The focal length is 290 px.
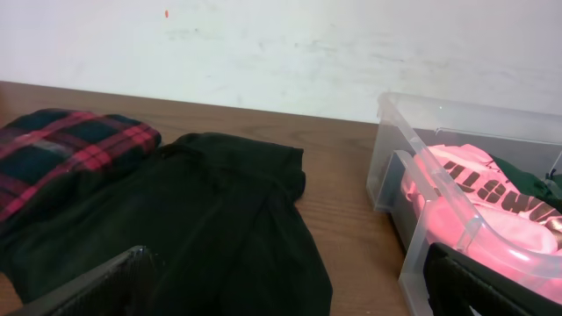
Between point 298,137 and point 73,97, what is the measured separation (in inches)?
17.80

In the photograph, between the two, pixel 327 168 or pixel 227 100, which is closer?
pixel 327 168

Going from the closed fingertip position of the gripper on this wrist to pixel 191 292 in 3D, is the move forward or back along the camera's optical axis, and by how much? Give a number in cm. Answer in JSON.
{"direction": "forward", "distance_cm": 10.9}

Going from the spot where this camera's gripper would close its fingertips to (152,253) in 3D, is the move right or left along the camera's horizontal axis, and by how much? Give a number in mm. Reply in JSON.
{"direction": "left", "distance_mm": 103}

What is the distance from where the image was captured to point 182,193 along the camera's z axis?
29.1cm

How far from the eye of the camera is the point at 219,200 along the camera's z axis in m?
0.29

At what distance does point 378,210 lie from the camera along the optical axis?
0.38 metres

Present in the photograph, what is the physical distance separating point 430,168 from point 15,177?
0.38 metres

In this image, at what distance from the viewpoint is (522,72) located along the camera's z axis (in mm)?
568

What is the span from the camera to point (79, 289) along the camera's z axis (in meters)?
0.07

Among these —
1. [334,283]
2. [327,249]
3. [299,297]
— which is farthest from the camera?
[327,249]

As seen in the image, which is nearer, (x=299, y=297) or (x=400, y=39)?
(x=299, y=297)

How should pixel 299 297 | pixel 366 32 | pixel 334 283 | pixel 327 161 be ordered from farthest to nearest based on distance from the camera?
1. pixel 366 32
2. pixel 327 161
3. pixel 334 283
4. pixel 299 297

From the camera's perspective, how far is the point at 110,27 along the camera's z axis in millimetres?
535

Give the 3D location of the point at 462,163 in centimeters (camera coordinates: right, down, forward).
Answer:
(22.0, 0.6, 34.6)

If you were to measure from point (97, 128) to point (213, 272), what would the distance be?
27.1 cm

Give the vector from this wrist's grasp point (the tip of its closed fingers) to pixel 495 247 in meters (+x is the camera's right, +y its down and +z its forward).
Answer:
(0.129, 0.020, 0.074)

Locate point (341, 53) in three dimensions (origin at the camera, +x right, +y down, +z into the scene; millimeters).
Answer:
(114, -206, 553)

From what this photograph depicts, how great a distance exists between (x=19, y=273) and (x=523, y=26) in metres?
0.79

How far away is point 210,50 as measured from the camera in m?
0.56

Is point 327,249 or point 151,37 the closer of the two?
point 327,249

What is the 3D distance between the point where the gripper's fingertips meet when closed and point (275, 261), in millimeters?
164

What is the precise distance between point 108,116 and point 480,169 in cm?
50.2

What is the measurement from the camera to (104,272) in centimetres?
7.6

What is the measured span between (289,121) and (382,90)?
0.672 feet

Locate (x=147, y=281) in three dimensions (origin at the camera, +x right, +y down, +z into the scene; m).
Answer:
(-0.043, 0.039, 0.090)

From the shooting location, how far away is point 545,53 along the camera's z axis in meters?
0.55
